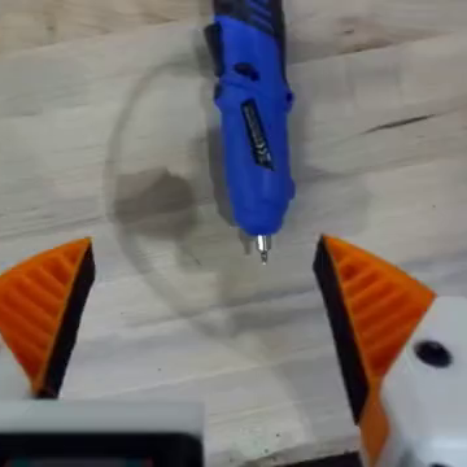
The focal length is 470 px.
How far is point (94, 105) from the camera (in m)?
0.355
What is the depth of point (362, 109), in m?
0.362
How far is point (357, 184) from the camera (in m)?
0.372
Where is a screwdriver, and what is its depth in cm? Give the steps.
Location: (247, 30)
Opposite edges: (222, 134), (287, 126)
Span in the image = sqrt((287 - 222)**2 + (134 - 126)**2) = 65 px
Physical span ~ 4.6 cm
Distance from the camera = focal length * physical span / span in the image = 470 * 4.6 / 65 = 33.3 cm
